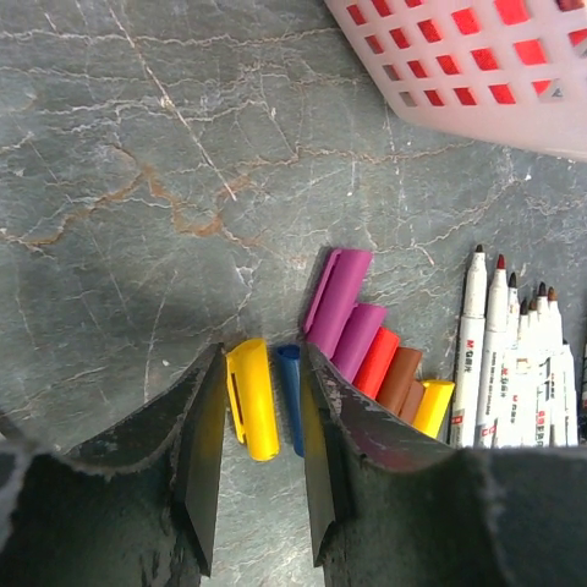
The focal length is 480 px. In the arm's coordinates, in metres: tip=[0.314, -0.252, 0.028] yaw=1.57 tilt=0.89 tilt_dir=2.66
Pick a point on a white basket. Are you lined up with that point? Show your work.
White basket: pixel (526, 73)
Where the gripper would land, going straight down: (252, 350)
Gap right in the image: about 0.038 m
Gap up in the image: about 0.073 m
Image right, in the arm's axes = (cos(yaw), sin(yaw)) = (cos(1.57), sin(1.57)) = (0.001, 1.000)
Image up, in the arm's axes = (-sin(yaw), cos(yaw)) = (-1.000, 0.001)
Move = gap right * image right + gap up * image up = 0.038 * (0.001, 1.000) + 0.073 * (-1.000, 0.001) = (-0.073, 0.038) m
Target = tip + move = (0.314, -0.252) + (-0.073, 0.038) = (0.241, -0.214) m
Length of the move = sqrt((-0.073)^2 + 0.038^2) = 0.082 m
Lined up (within 0.02 m)? 0.082 >= 0.02, so no
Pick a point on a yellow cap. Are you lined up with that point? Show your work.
Yellow cap: pixel (428, 418)
Where the gripper would land, going straight down: (252, 350)
Gap right in the image: about 0.085 m
Gap up in the image: about -0.042 m
Image right, in the arm's axes = (cos(yaw), sin(yaw)) = (cos(1.57), sin(1.57)) = (0.001, 1.000)
Image up, in the arm's axes = (-sin(yaw), cos(yaw)) = (-1.000, 0.001)
Move = gap right * image right + gap up * image up = 0.085 * (0.001, 1.000) + (-0.042) * (-1.000, 0.001) = (0.042, 0.085) m
Target = tip + move = (0.314, -0.252) + (0.042, 0.085) = (0.356, -0.167) m
Length of the move = sqrt(0.042^2 + 0.085^2) = 0.095 m
Lined up (within 0.02 m)? 0.095 >= 0.02, so no
